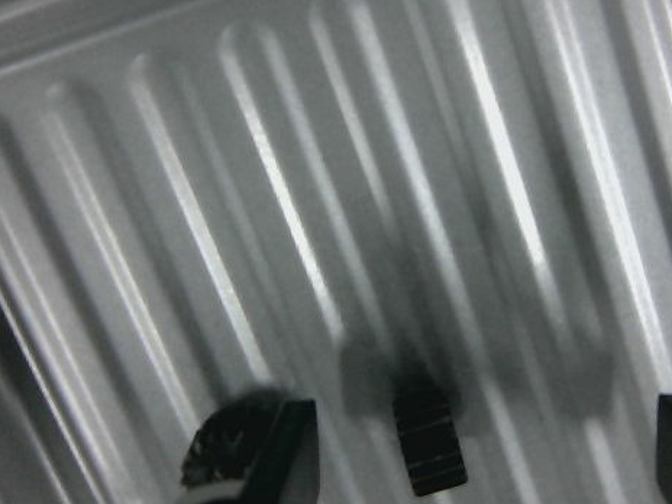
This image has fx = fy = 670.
<question>to point at the ribbed metal tray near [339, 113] how must the gripper move in left right and up down
Options: 33mm to the right; 73mm down | 33mm to the right; 73mm up | 33mm to the left; 73mm up | 33mm to the left; 73mm down</question>
<answer>33mm to the left; 73mm up</answer>
